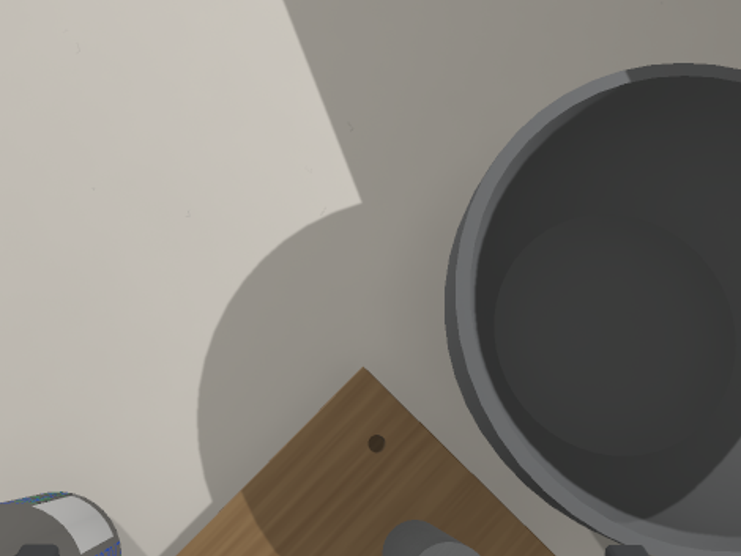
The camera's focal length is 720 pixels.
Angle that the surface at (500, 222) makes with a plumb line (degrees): 32°
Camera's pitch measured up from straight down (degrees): 14°
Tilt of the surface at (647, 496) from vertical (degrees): 34°
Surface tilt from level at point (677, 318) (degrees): 0°
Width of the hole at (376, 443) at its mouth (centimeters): 0.7 centimeters
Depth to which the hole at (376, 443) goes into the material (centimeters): 0.7 centimeters
